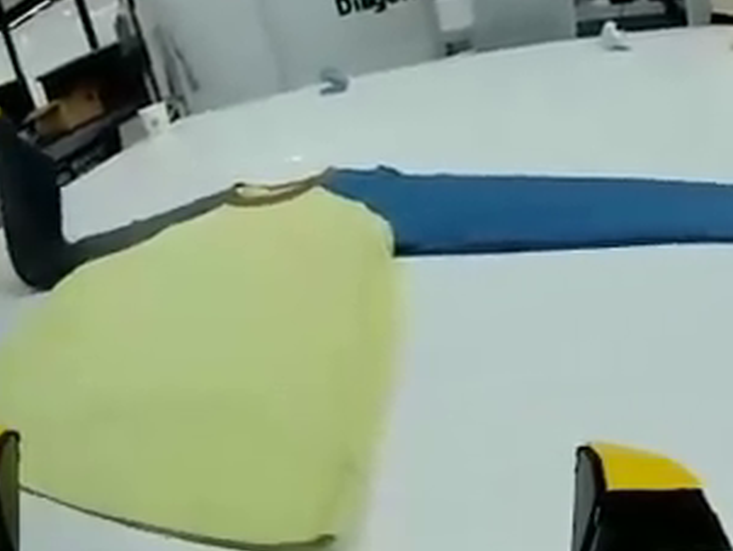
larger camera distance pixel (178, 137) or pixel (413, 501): pixel (178, 137)
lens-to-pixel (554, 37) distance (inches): 66.7
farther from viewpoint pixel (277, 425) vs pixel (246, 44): pixel (246, 44)
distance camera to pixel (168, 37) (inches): 102.2
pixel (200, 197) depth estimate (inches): 24.6
